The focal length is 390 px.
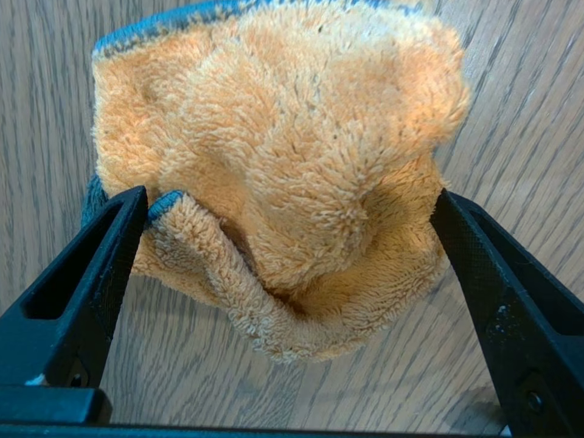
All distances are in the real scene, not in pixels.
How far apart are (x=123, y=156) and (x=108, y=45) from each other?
2.9 cm

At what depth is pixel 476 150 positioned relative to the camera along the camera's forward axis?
131 millimetres

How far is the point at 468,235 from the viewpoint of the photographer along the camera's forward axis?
3.89 inches

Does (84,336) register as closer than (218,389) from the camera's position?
Yes

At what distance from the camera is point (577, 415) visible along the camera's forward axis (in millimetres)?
67

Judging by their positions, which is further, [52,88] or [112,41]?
[52,88]

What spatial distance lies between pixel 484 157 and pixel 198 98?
0.093m

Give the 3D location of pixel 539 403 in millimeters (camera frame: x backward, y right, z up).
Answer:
(-76, 45, -34)

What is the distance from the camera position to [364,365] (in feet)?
0.572

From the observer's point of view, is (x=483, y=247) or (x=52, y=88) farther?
(x=52, y=88)

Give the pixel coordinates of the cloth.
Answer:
(272,151)

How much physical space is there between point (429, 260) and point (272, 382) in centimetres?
10.2

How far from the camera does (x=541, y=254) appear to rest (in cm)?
14.7

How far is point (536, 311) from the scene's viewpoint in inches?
3.06

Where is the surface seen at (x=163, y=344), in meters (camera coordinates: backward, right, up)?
(-0.171, -0.058, -0.056)

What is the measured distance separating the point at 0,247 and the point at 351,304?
138 millimetres

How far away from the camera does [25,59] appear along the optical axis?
0.115 m

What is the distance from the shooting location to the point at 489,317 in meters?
0.091
